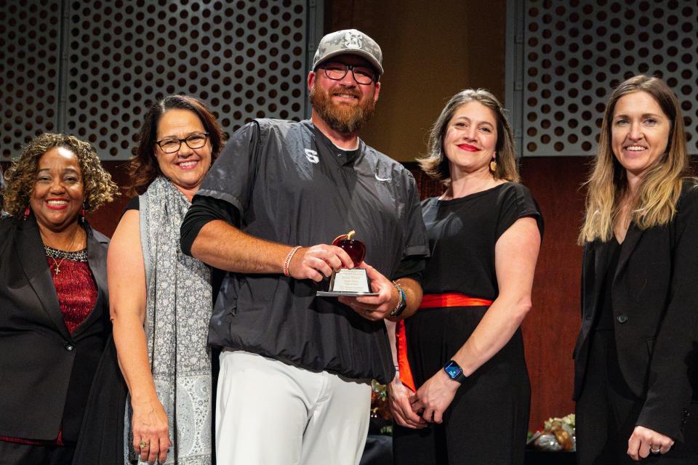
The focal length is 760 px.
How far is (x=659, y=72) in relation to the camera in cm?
414

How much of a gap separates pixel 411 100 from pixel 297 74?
0.71 meters

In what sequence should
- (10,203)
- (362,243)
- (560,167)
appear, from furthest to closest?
1. (560,167)
2. (10,203)
3. (362,243)

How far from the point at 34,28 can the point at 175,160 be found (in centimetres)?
305

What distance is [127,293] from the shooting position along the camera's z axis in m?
2.25

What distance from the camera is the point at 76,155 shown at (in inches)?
118

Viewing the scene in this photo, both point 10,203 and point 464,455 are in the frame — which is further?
point 10,203

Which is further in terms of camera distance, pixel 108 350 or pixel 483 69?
pixel 483 69

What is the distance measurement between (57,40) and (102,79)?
38cm

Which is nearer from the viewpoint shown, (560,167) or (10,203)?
(10,203)

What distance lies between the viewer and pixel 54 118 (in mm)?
4832

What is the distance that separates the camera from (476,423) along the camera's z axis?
2.36 m

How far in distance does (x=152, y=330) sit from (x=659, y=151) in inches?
64.4

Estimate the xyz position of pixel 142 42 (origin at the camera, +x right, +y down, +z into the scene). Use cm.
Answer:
(-130, -120, 479)

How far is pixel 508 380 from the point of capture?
2.40m

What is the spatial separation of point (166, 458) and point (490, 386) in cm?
101

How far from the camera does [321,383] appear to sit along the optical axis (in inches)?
78.7

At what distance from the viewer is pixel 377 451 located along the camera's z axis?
3.50m

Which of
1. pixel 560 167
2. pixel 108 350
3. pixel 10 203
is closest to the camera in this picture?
pixel 108 350

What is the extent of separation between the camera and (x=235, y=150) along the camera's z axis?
211 centimetres

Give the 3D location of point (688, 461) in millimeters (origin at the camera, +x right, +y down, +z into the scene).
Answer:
(929, 628, 2078)

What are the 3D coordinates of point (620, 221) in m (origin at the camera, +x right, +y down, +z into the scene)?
(0.85, -0.04, 2.38)

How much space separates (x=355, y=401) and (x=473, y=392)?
49 cm
